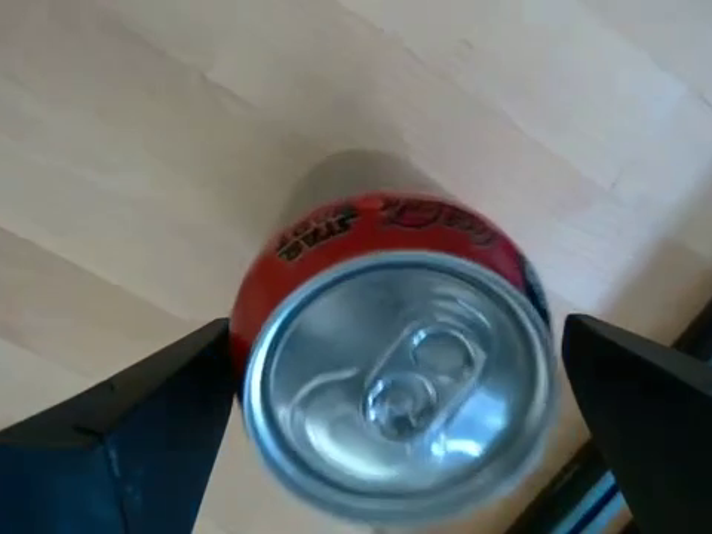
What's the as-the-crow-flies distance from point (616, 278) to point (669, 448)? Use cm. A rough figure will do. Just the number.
15

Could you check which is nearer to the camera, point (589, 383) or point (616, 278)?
point (589, 383)

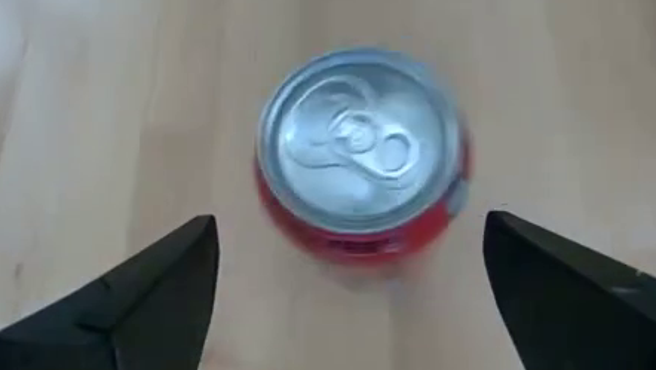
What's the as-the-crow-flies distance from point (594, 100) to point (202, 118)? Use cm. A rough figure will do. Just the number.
20

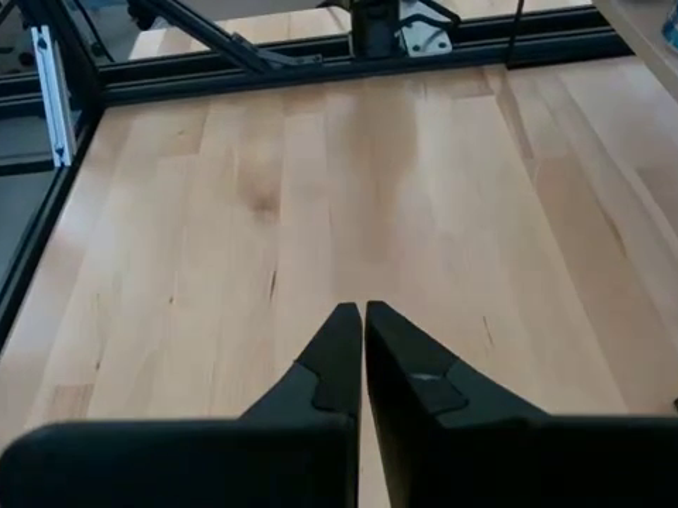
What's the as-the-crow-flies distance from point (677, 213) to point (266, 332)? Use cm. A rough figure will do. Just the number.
36

